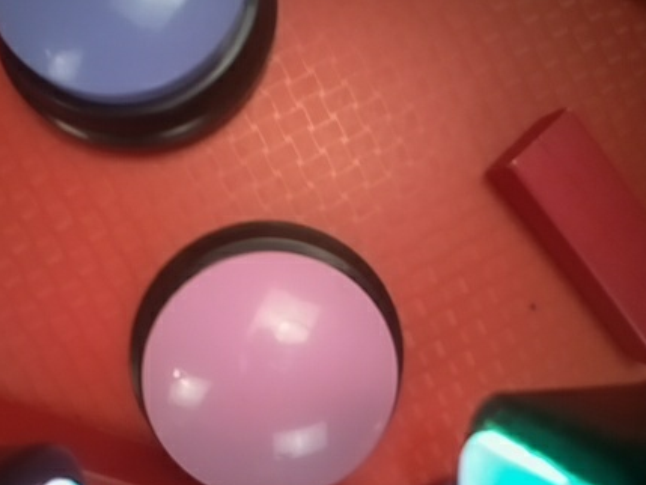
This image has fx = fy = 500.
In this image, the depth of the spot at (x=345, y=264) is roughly 14.5cm.
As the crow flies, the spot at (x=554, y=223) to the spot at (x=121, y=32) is 14.0cm.
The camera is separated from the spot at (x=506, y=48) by 18.0cm.
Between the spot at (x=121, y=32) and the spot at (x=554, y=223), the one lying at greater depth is the spot at (x=554, y=223).
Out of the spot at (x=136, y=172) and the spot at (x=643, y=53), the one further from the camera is the spot at (x=643, y=53).
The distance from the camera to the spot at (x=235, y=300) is 13.2cm.
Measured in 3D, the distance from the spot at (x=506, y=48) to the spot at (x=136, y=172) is 13.3cm.
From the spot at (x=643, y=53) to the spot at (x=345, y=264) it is 14.3cm.
